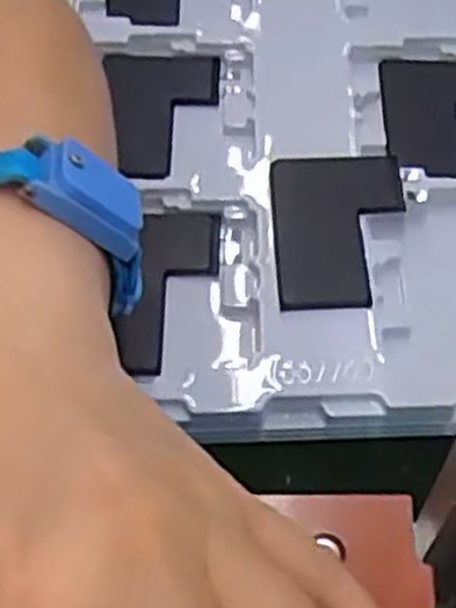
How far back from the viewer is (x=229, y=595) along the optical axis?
18.1 cm

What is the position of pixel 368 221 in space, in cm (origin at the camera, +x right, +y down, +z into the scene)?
(6.1, -3.6, 39.0)

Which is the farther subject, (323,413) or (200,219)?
(200,219)

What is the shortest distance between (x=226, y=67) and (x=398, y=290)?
0.152m

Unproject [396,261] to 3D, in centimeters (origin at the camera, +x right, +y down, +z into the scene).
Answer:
(7.3, -1.8, 39.1)

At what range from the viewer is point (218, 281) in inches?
15.30

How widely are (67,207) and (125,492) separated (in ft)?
0.323

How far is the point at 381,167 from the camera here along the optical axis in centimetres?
40.8

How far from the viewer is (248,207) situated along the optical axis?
1.324 ft

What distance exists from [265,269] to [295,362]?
0.043 metres

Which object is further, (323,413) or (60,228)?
(323,413)

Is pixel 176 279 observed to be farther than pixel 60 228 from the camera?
Yes

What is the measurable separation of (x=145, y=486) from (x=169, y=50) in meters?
0.311

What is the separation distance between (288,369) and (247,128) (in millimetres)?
129

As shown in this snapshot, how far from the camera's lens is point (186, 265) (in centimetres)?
39.5

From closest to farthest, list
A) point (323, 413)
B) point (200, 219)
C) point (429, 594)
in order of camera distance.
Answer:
point (429, 594)
point (323, 413)
point (200, 219)

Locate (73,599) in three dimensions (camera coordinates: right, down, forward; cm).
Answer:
(-2.7, 5.2, 17.3)

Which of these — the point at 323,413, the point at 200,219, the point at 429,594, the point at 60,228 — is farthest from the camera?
the point at 200,219

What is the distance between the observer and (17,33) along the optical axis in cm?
35.2

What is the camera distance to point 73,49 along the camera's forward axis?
0.359 m

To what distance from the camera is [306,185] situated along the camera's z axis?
40.5cm

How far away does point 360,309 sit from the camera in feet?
1.210
